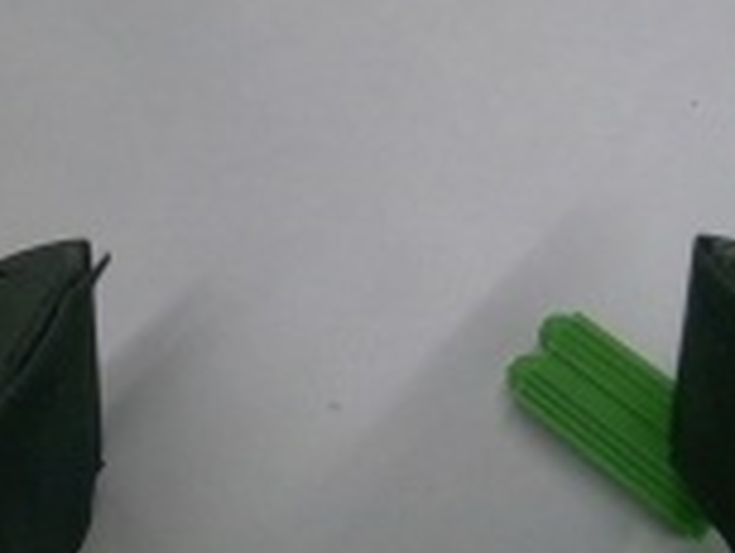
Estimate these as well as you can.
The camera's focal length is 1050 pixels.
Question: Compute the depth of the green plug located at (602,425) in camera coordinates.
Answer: roughly 0.112 m

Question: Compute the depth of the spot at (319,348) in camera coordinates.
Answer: roughly 0.117 m

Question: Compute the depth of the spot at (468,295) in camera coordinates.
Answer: roughly 0.122 m

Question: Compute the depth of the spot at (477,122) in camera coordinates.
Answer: roughly 0.133 m

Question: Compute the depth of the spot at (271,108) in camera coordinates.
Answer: roughly 0.131 m

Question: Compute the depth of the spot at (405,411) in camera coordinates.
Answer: roughly 0.115 m

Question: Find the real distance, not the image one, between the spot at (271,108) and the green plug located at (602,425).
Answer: roughly 0.055 m

